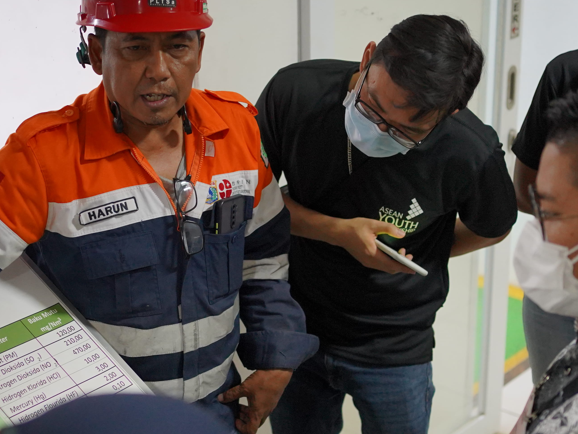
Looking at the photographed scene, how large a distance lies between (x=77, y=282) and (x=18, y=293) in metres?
0.11

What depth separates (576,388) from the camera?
1.22 metres

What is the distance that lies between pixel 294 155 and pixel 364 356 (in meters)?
0.52

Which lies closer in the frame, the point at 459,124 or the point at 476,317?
the point at 459,124

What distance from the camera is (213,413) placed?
6.13ft

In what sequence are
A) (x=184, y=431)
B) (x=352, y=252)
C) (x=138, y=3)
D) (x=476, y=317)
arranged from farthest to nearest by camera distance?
(x=476, y=317), (x=352, y=252), (x=138, y=3), (x=184, y=431)

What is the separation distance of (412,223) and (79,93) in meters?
0.90

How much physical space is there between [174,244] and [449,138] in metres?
0.73

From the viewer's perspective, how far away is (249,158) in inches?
73.5

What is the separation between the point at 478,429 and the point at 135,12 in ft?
7.77

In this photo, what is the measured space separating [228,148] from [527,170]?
96cm

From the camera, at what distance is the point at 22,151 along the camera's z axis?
163cm

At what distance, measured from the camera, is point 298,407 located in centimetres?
228

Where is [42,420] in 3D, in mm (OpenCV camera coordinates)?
(-198, 163, 691)

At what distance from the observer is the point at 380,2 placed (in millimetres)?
2590

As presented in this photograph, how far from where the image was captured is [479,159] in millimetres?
2098

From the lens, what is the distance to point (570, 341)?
8.19 feet

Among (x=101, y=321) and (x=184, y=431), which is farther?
(x=101, y=321)

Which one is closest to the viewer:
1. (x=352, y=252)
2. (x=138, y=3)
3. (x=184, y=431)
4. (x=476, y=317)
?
(x=184, y=431)

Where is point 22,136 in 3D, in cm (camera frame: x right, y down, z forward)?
(-50, -15, 164)

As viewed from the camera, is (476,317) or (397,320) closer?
(397,320)

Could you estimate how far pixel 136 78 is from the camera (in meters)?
1.66

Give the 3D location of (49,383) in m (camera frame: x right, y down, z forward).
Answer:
(-0.43, 0.30, 1.56)
